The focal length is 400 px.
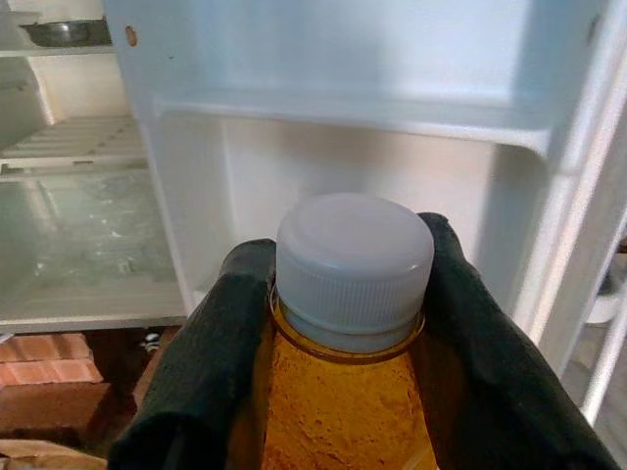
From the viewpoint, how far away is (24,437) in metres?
0.66

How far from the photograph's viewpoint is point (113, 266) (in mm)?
700

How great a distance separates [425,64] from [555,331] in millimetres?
200

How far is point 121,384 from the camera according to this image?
30.03 inches

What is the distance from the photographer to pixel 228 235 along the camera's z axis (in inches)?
17.87

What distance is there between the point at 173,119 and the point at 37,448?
616 millimetres

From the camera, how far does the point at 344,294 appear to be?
6.2cm

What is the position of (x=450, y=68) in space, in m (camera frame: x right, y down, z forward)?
(0.094, -0.110, 0.270)

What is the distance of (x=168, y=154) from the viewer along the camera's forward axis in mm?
362

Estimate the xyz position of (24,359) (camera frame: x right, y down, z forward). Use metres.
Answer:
(-0.516, 0.233, 0.704)

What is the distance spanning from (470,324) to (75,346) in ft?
2.57

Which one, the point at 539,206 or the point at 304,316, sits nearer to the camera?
the point at 304,316

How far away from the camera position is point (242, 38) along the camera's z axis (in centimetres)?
33.0

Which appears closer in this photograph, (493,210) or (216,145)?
(493,210)

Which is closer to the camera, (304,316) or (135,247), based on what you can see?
(304,316)

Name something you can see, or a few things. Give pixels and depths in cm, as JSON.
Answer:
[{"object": "white cap", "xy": [354, 258], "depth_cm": 6.3}]

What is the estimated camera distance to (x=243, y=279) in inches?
2.82

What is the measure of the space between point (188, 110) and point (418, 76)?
0.18 m
